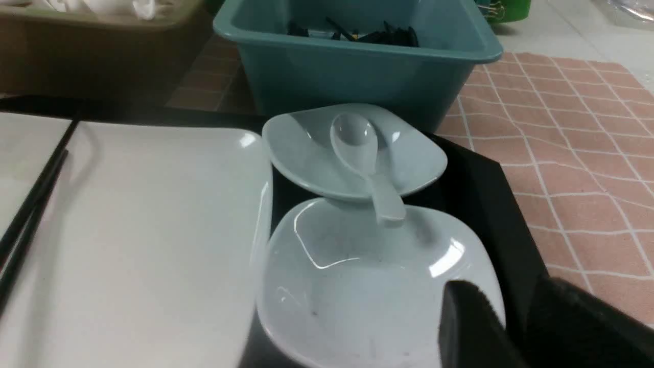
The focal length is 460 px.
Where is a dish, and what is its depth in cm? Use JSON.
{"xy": [357, 274], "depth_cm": 28.7}
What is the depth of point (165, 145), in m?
0.358
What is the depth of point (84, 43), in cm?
36.5
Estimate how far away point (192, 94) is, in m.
0.441
